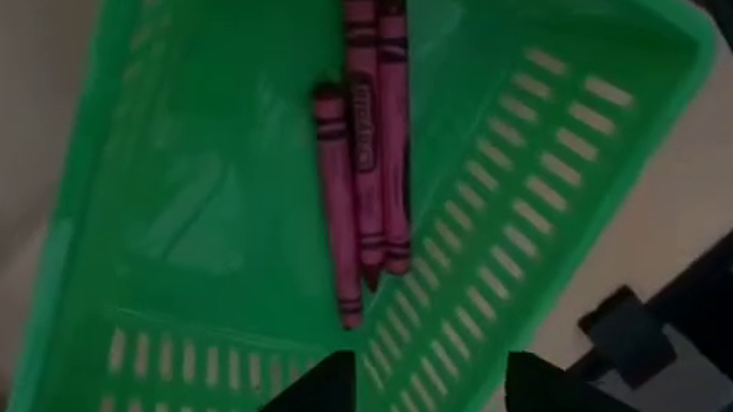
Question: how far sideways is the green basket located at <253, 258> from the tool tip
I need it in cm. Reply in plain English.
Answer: The lateral offset of the green basket located at <253, 258> from the gripper fingertips is 5.1 cm to the left.

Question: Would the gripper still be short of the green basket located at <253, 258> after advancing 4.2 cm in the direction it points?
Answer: Yes

